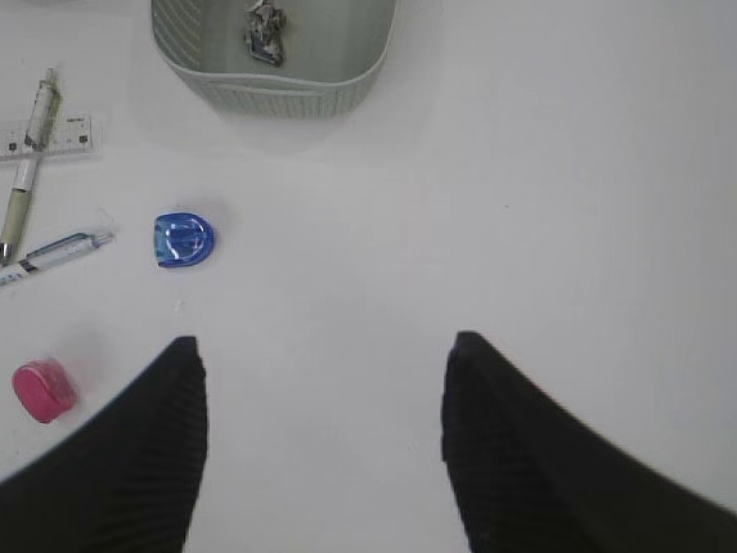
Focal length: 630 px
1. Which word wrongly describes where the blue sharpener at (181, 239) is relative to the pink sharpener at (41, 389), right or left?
left
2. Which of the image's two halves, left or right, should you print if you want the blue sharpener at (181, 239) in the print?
left
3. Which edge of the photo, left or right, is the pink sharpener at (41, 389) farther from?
right
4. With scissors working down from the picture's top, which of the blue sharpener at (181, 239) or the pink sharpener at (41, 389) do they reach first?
the blue sharpener
